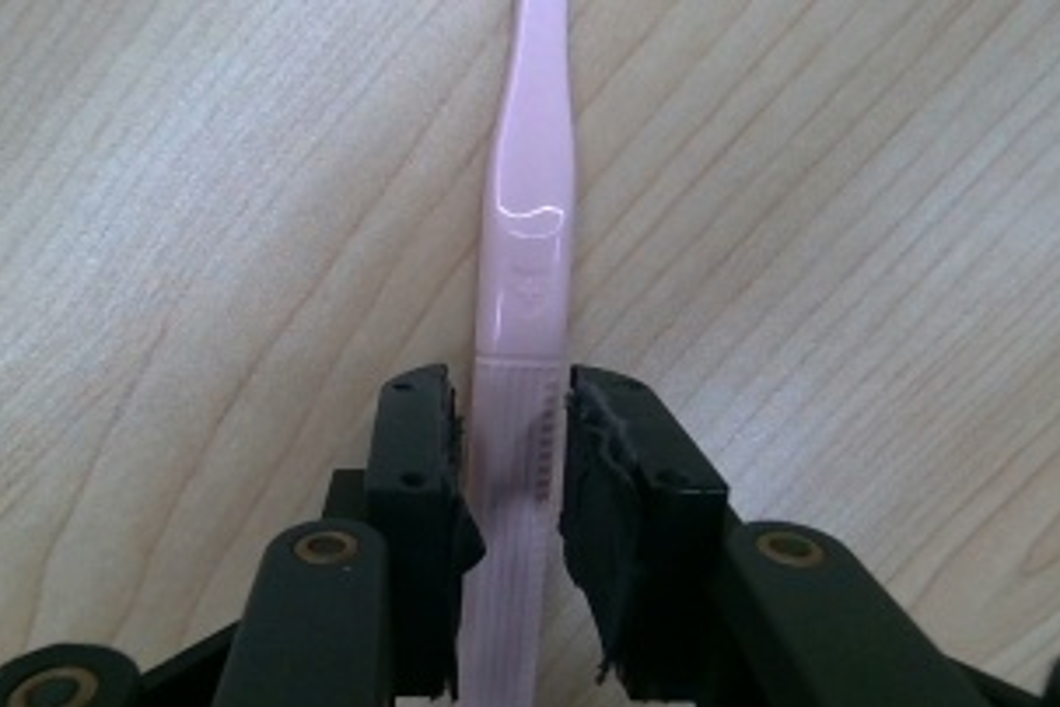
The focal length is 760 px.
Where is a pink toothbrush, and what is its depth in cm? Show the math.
Position in the image: (526, 229)
Endpoints: (466, 417), (560, 423)
Size in pixels = √((560 − 466)² + (423 − 417)²) = 94 px
True size ≈ 1.2 cm
Distance = focal length × true size ÷ size in pixels = 760 × 1.2 ÷ 94 = 9.7 cm
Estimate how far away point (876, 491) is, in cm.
12.1
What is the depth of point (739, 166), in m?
0.108
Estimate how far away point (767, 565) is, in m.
0.069
